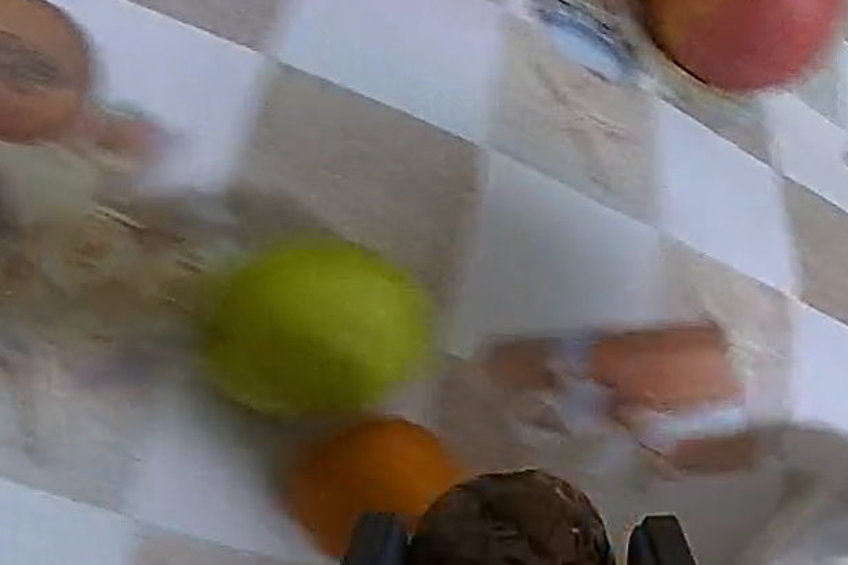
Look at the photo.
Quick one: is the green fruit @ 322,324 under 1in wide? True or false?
False.

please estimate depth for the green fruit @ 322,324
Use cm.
16.6

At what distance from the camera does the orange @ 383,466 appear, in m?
0.171

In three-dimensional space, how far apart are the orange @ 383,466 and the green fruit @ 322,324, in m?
0.032

